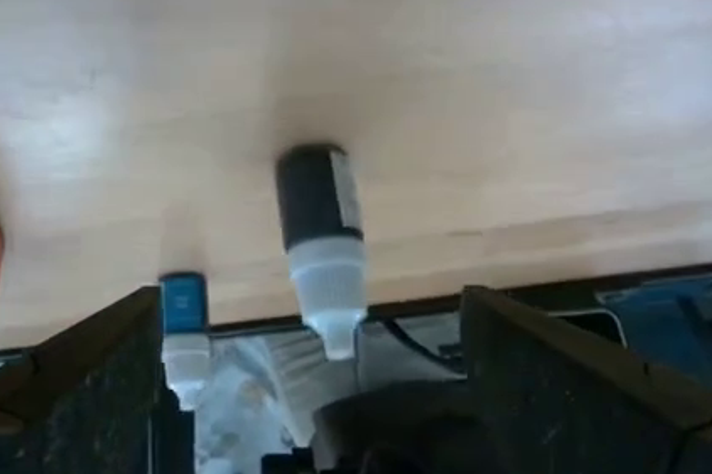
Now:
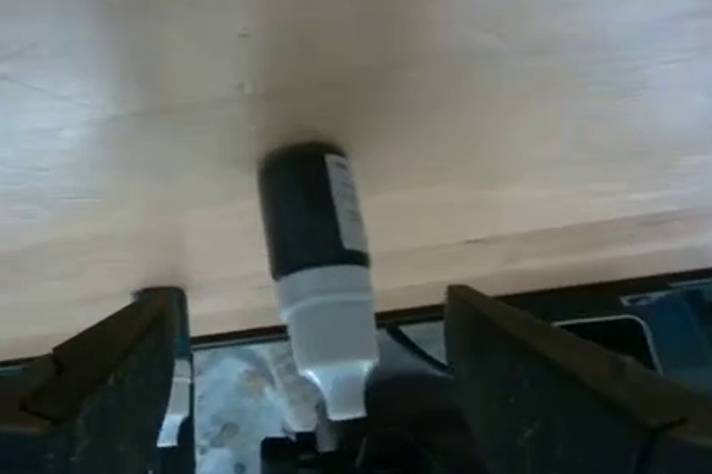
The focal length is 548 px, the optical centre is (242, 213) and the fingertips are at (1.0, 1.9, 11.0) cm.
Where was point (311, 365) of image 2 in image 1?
[314, 313]
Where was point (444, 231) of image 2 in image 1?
[432, 222]
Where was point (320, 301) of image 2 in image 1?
[323, 265]
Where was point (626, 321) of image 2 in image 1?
[602, 315]
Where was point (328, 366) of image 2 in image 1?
[326, 312]
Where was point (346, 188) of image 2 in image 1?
[347, 179]
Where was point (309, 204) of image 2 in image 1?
[315, 189]
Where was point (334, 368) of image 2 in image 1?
[332, 314]
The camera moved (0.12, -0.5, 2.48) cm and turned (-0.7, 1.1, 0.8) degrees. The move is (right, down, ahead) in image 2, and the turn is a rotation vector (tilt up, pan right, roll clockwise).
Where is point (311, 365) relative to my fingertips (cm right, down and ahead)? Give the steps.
In image 1: (314, 313)
Lens distortion: small
Without the rotation = (314, 313) rotated by (0.7, -1.1, -0.8) degrees = (305, 305)
Parallax in y = 305 − 365 = -60 px
Pixels from centre = 305 − 213 = 92 px
Depth = (focal length × move down − pixels from centre × move ahead) / parallax = (548 × (-0.5) − 92 × 2.48) / (-60) = (-274 − 228.16) / (-60) = -502.16 / (-60) = 8.4 cm
Right of the camera = (x − centre x) × depth / focal length = (311 − 242) × 8.4 / 548 = 1.1 cm
Down from the camera = (y − centre y) × depth / focal length = (365 − 213) × 8.4 / 548 = 2.3 cm
From the fingertips = (right, down, depth) − fingertips = (1.1, 2.3, 8.4) − (1.0, 1.9, 11.0) = (0.1, 0.4, -2.6) cm
Between the fingers? maybe
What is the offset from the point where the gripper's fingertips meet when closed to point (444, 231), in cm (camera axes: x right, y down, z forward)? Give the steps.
In image 1: (432, 222)
Lens distortion: small
Without the rotation = (432, 222) rotated by (0.7, -1.1, -0.8) degrees = (420, 213)
Parallax in x = 420 − 444 = -24 px
Pixels from centre = 420 − 242 = 178 px
Depth = (focal length × move right − pixels from centre × move ahead) / parallax = (548 × 0.12 − 178 × 2.48) / (-24) = (65.76 − 441.44) / (-24) = -375.68 / (-24) = 15.7 cm
Right of the camera = (x − centre x) × depth / focal length = (444 − 242) × 15.7 / 548 = 5.8 cm
Down from the camera = (y − centre y) × depth / focal length = (231 − 213) × 15.7 / 548 = 0.5 cm
From the fingertips = (right, down, depth) − fingertips = (5.8, 0.5, 15.7) − (1.0, 1.9, 11.0) = (4.8, -1.4, 4.7) cm
Between the fingers? no
